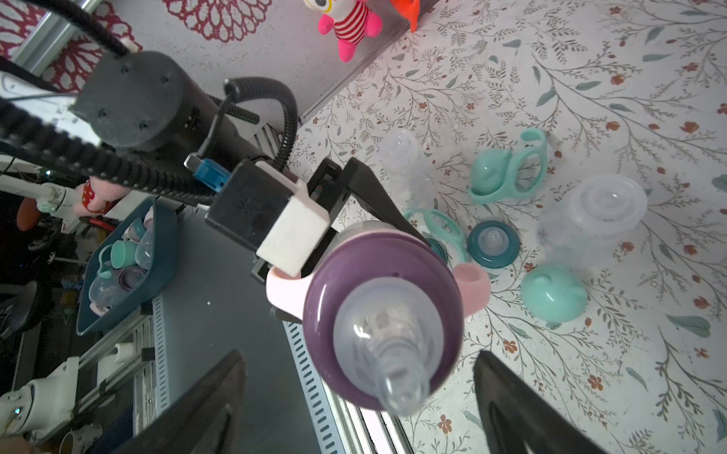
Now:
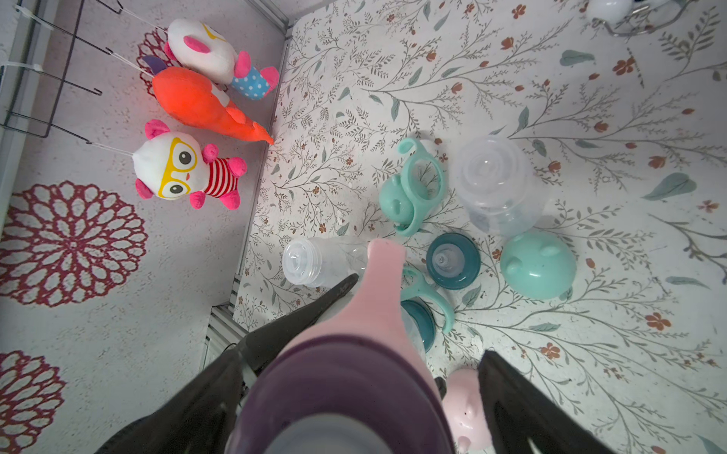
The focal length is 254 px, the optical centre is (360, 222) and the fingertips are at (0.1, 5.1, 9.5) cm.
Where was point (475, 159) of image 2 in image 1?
[608, 188]
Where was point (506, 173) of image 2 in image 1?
[621, 217]
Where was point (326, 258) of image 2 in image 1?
[414, 166]
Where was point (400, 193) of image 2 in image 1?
[501, 167]
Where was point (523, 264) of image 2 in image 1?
[551, 283]
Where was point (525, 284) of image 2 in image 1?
[536, 297]
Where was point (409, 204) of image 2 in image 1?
[500, 180]
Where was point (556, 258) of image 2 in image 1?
[576, 299]
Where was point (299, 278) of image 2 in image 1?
[389, 161]
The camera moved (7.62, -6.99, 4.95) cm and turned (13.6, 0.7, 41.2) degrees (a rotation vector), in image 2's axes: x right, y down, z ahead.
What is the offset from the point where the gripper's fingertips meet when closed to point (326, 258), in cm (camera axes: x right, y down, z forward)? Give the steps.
In image 1: (414, 166)
Lens distortion: small, but non-square pixels can throw off triangulation
Estimated depth ≈ 31.3 cm
Right of the camera ≈ -4.1 cm
Down from the camera ≈ 4.2 cm
Offset = (right, down, depth) - fingertips = (-4.1, 4.2, 31.3) - (0.1, 5.1, 9.5) = (-4.2, -0.9, 21.8) cm
If I closed now, would that point be between the fingertips? no
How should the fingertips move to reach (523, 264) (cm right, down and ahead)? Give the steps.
In image 1: (551, 283)
Lens distortion: small
Corrected for the turn = (551, 283) rotated by (-13.6, -0.7, -41.2) degrees = (563, 198)
Shift in y = 198 - 264 = -66 px
Pixels from centre = 198 - 222 = -24 px
Depth = (focal length · move down - pixels from centre · move ahead) / shift = (254 · (-6.99) - (-24) · 4.95) / (-66) = (-1775.46 - (-118.8)) / (-66) = -1656.66 / (-66) = 25.1 cm
Right of the camera ≈ 16.1 cm
Down from the camera ≈ 3.9 cm
Offset = (right, down, depth) - fingertips = (16.1, 3.9, 25.1) - (0.1, 5.1, 9.5) = (16.0, -1.2, 15.6) cm
If I closed now, would that point be between the fingertips? no
